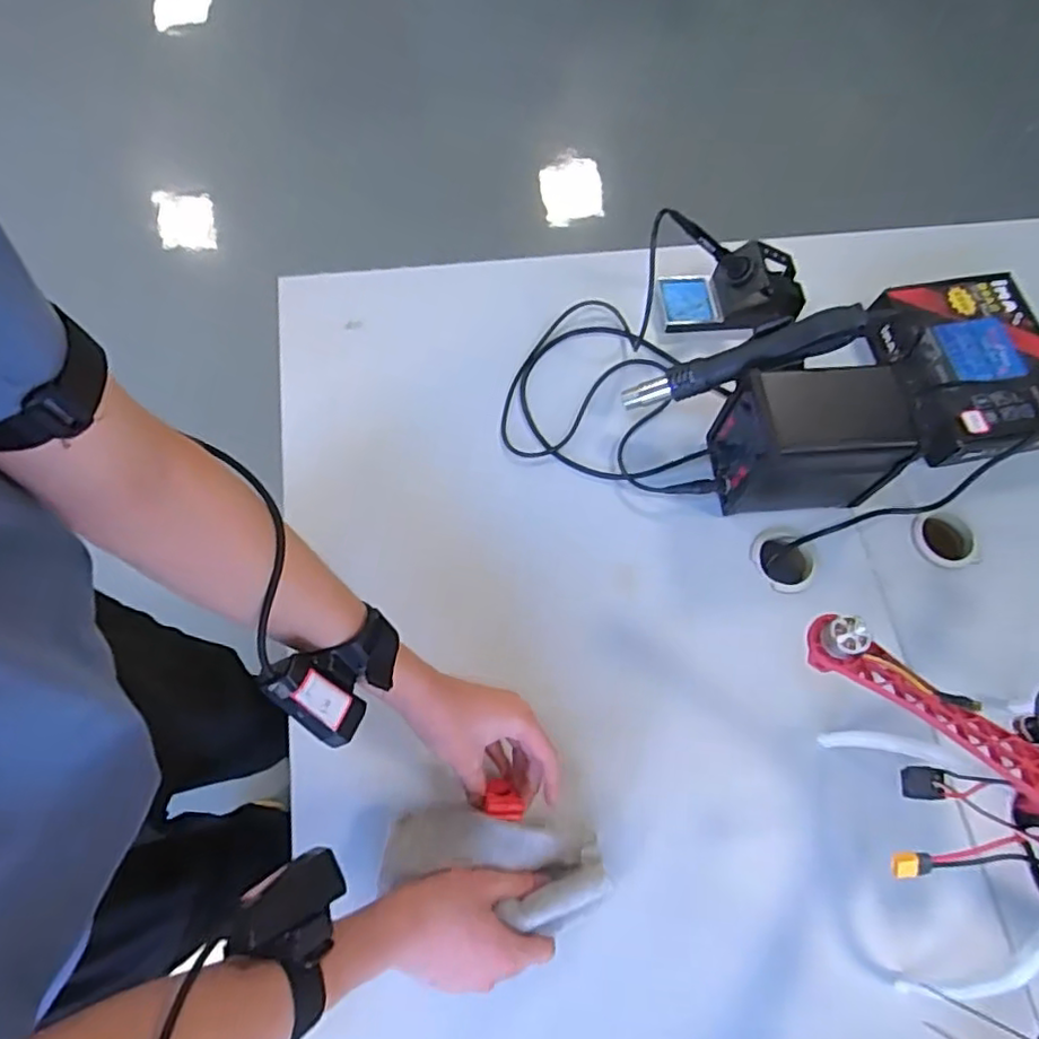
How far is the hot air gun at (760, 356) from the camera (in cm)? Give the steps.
Edge pixels: (622, 403), (869, 316)
Actual size ≈ 26.0 cm
Apparent size = √((869 − 622)² + (403 − 316)²) = 262 px
Focal length ≈ 680 px
Distance = focal length × actual size ÷ apparent size = 680 × 26.0 ÷ 262 = 67.5 cm
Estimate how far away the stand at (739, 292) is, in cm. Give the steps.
Edge pixels: (657, 309), (796, 273)
Actual size ≈ 16.7 cm
Apparent size = √((796 − 657)² + (309 − 273)²) = 144 px
Distance = focal length × actual size ÷ apparent size = 680 × 16.7 ÷ 144 = 78.9 cm
